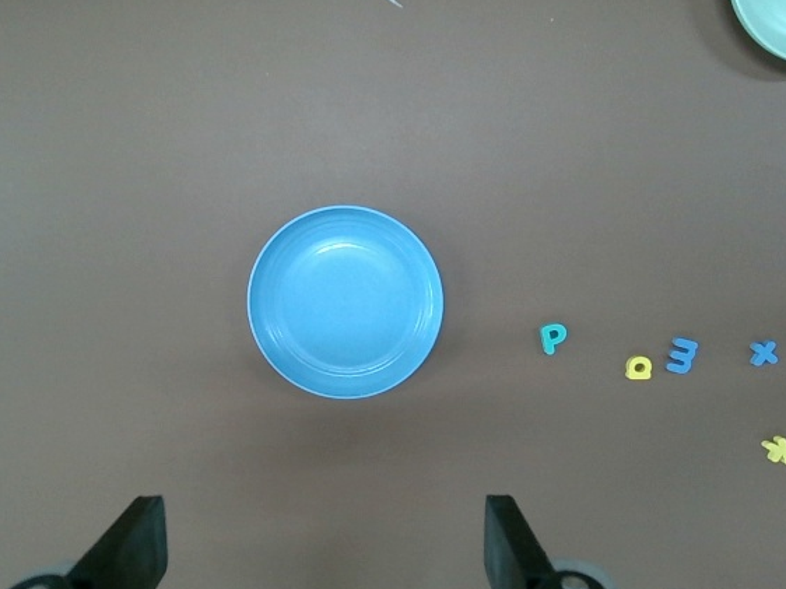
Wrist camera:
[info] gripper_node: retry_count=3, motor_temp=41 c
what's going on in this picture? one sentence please a robot gripper is over a plain grey-brown surface with a blue plate, part of another plate in the corner, and some small colourful letter-shaped pieces.
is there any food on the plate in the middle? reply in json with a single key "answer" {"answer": "no"}
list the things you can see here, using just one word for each plates, letters, gripper, surface
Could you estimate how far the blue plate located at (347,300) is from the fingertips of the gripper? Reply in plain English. It measures 405 mm.
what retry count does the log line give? 3 retries
